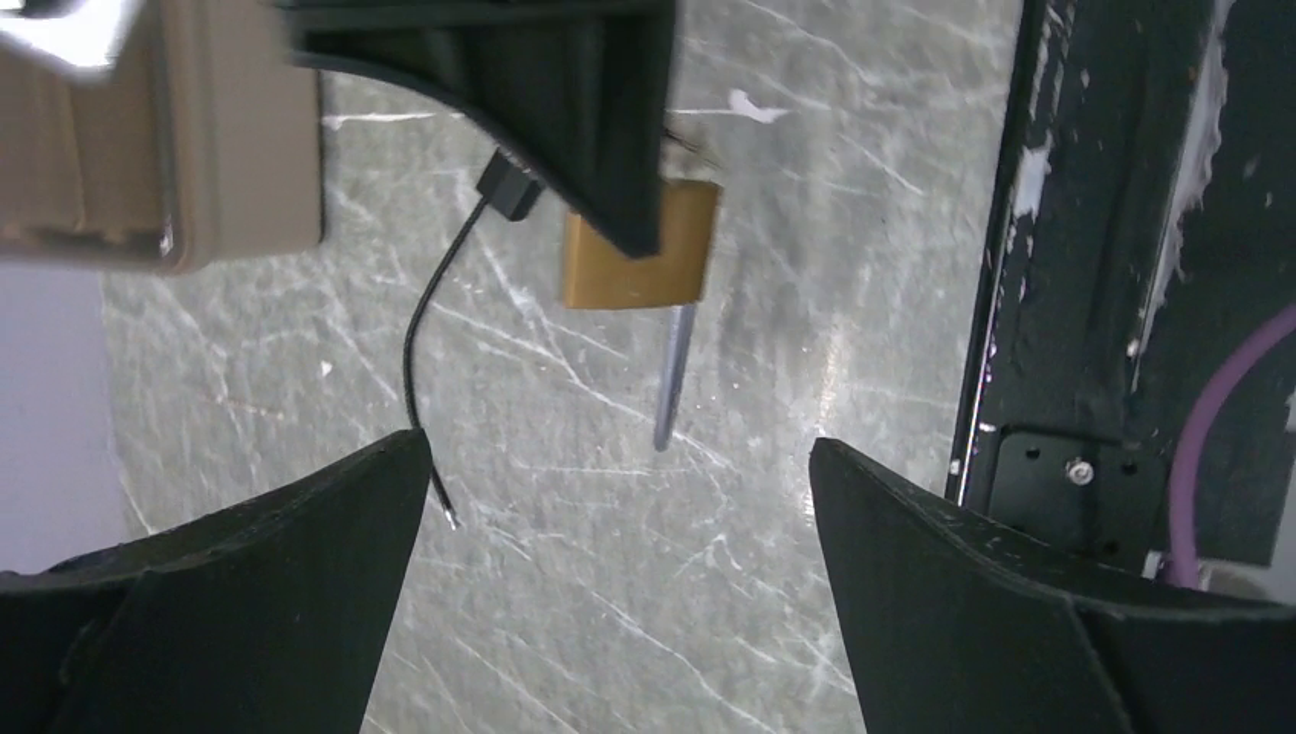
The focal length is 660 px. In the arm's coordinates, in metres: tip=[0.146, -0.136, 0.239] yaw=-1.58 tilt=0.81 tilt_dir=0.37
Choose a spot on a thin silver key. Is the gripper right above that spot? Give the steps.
Thin silver key: pixel (682, 314)
Spot straight below the gripper: (792, 345)
Gap right in the image ≈ -0.026 m
Gap up in the image ≈ 0.023 m
Image right, in the arm's axes = (cos(yaw), sin(yaw)) = (cos(-1.58), sin(-1.58)) = (-0.009, -1.000)
Image up, in the arm's axes = (-sin(yaw), cos(yaw)) = (1.000, -0.009)
Move = gap right · image right + gap up · image up = -0.026 · (-0.009, -1.000) + 0.023 · (1.000, -0.009) = (0.023, 0.026) m
Target = tip + move = (0.146, -0.136) + (0.023, 0.026) = (0.169, -0.110) m
Distance to move = √(0.023² + 0.026²) = 0.035 m
Lined up (within 0.02 m)? 0.035 ≥ 0.02, so no
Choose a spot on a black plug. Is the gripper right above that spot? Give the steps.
Black plug: pixel (511, 190)
Spot straight below the gripper: (792, 345)
Gap right in the image ≈ -0.165 m
Gap up in the image ≈ 0.087 m
Image right, in the arm's axes = (cos(yaw), sin(yaw)) = (cos(-1.58), sin(-1.58)) = (-0.009, -1.000)
Image up, in the arm's axes = (-sin(yaw), cos(yaw)) = (1.000, -0.009)
Move = gap right · image right + gap up · image up = -0.165 · (-0.009, -1.000) + 0.087 · (1.000, -0.009) = (0.088, 0.164) m
Target = tip + move = (0.146, -0.136) + (0.088, 0.164) = (0.234, 0.028) m
Distance to move = √(0.088² + 0.164²) = 0.186 m
Lined up (within 0.02 m)? 0.186 ≥ 0.02, so no
